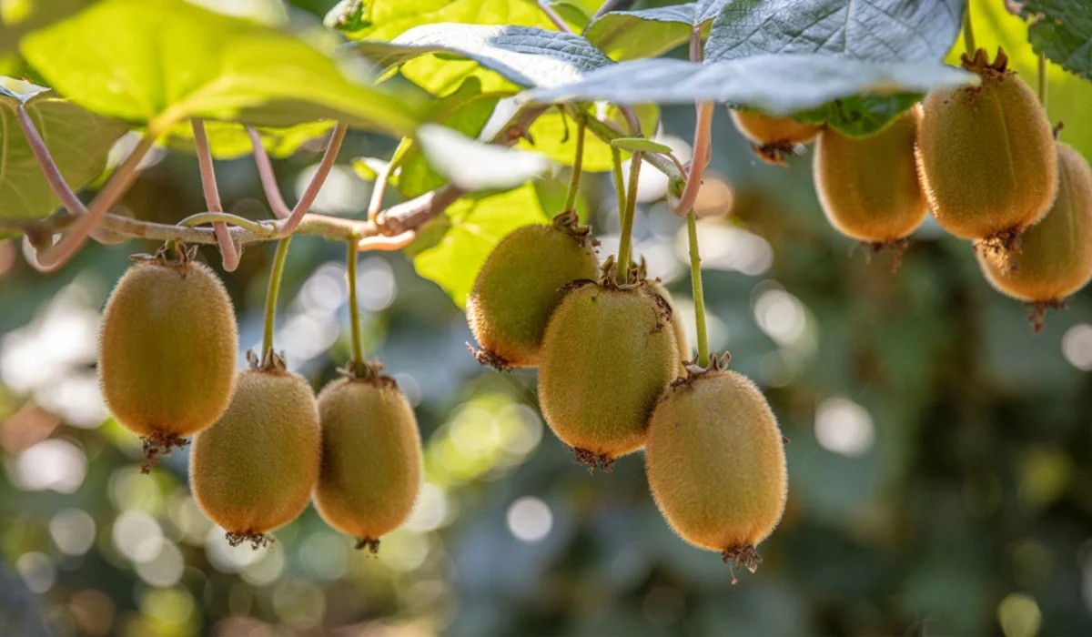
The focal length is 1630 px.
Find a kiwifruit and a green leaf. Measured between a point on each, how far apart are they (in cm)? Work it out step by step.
Kiwifruit: at (166, 351), depth ≈ 57.2 cm
Green leaf: at (493, 52), depth ≈ 55.0 cm
Offset across the image ≈ 15.4 cm
Depth offset = 57.2 − 55.0 = 2.2 cm
Straight-line distance = √(offset across the image² + depth offset²) = √(15.4² + 2.2²) = 15.6 cm
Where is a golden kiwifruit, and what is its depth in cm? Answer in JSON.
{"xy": [717, 463], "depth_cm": 57.0}
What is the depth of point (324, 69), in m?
0.438
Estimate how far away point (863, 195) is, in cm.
63.8
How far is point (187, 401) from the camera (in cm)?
57.3
